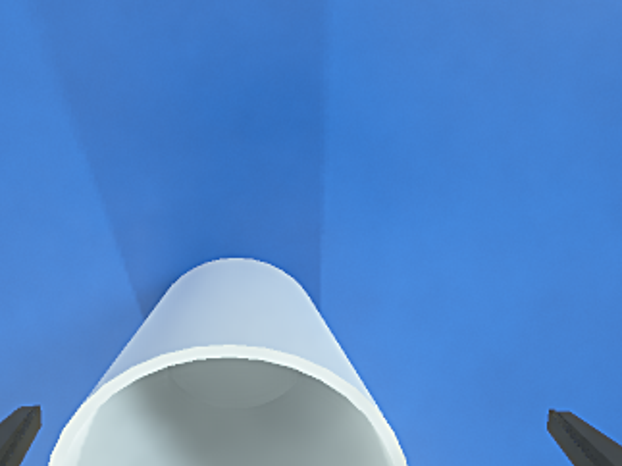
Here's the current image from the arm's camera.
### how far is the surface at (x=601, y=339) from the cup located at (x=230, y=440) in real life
14.1 centimeters

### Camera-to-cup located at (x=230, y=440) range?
23.5 centimeters

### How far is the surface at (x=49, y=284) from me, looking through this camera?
23.2 centimeters

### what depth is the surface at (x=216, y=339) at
15.1 centimeters

